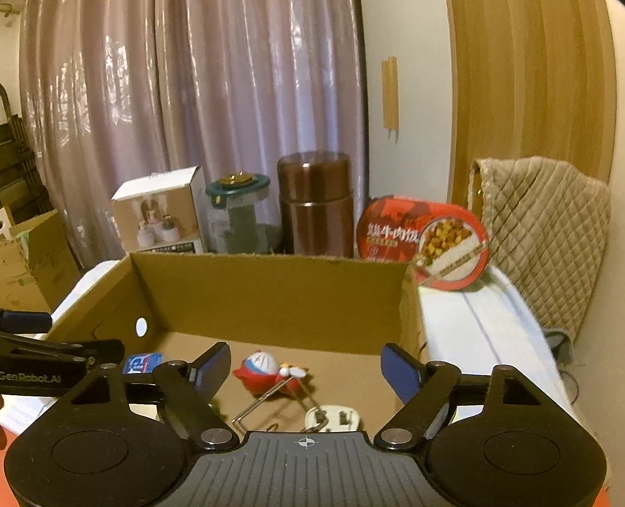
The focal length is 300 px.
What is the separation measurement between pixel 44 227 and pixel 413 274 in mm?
1181

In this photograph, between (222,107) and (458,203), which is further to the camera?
(222,107)

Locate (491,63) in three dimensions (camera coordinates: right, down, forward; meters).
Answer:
(0.315, -0.343, 0.398)

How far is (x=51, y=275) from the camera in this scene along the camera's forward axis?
0.827 meters

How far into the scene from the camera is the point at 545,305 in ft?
1.768

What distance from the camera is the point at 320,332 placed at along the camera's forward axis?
0.336 meters

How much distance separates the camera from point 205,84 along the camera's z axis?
3.627ft

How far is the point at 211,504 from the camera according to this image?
0.115 ft

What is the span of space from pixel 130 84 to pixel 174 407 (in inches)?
60.29

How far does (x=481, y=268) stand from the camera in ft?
1.327

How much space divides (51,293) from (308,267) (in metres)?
1.087

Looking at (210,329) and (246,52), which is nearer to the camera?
(210,329)

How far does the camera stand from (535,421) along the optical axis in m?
0.050

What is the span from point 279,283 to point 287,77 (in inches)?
43.09

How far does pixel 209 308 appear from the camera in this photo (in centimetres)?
35.2

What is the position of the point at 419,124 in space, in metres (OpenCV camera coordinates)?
(0.243, -0.297, 0.627)

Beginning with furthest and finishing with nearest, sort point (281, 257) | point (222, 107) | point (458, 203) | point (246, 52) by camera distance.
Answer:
point (222, 107) > point (246, 52) > point (458, 203) > point (281, 257)

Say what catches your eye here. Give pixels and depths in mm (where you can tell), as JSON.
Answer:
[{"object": "white plug", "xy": [335, 417], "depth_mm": 250}, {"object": "open cardboard box", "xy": [265, 259], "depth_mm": 303}, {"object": "bent metal wire", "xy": [262, 400]}]
